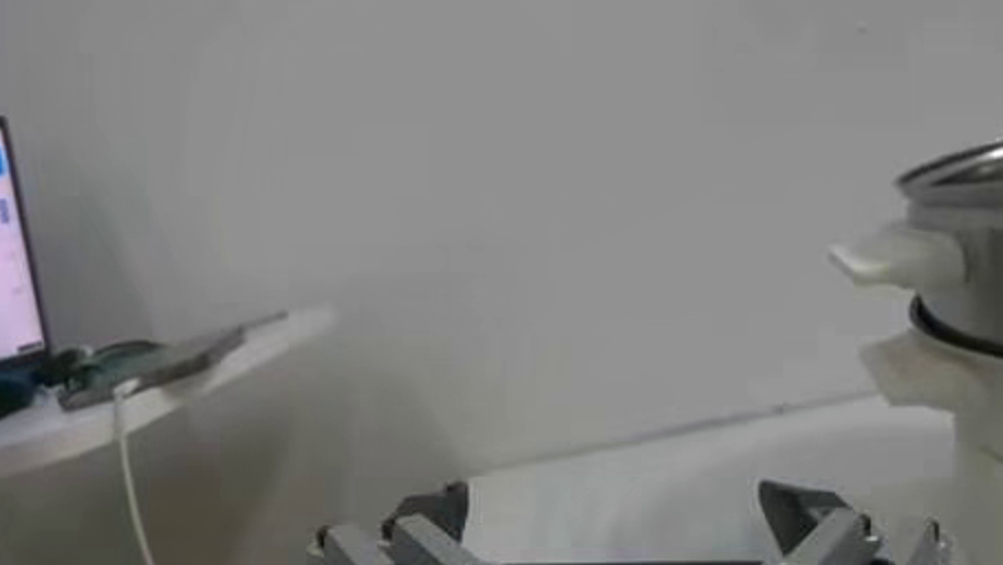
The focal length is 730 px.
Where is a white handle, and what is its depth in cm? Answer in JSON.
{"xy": [907, 257], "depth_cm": 32.5}
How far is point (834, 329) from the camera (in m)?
0.683
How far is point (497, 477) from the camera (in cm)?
72.8
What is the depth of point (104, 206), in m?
0.764
